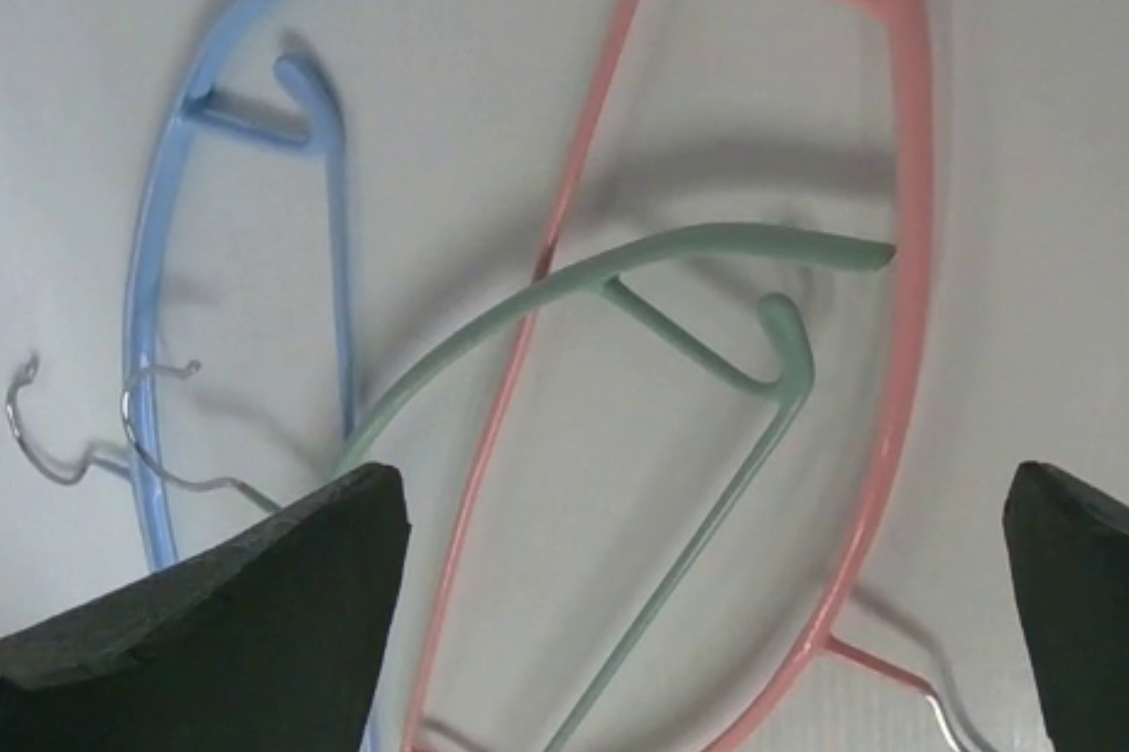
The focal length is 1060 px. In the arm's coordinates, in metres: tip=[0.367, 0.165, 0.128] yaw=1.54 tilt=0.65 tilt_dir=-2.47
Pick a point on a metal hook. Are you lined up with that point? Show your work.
Metal hook: at (155, 371)
Where the gripper would land if lowered straight down: (919, 261)
Offset right in the picture ≈ -0.265 m
Offset up in the picture ≈ -0.075 m
Picture right, in the arm's axes = (cos(yaw), sin(yaw)) = (cos(1.54), sin(1.54)) = (0.031, 1.000)
Picture up, in the arm's axes = (-sin(yaw), cos(yaw)) = (-1.000, 0.031)
Move = offset right * picture right + offset up * picture up = -0.265 * (0.031, 1.000) + (-0.075) * (-1.000, 0.031) = (0.067, -0.267) m
New position = tip + move = (0.367, 0.165) + (0.067, -0.267) = (0.434, -0.102) m
Length of the move = sqrt(0.067^2 + (-0.267)^2) = 0.275 m
Lined up (within 0.02 m)? 0.275 >= 0.02, so no
